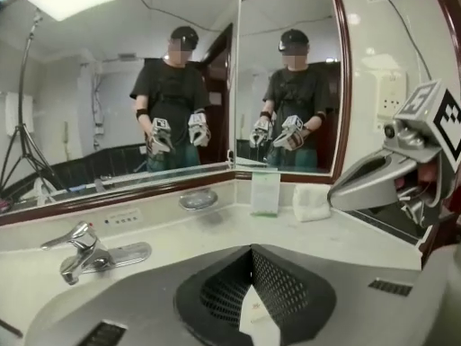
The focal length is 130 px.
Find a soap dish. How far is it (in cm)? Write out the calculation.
Position in the image: (199, 201)
Endpoints: (180, 203), (217, 195)
Apparent size = sqrt((217 - 180)^2 + (203 - 195)^2) = 38 px
True size ≈ 10.7 cm
Depth = focal length * true size / apparent size = 130 * 10.7 / 38 = 36.6 cm
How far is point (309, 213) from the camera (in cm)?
41.9
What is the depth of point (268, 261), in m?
0.085
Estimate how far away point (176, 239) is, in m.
0.324
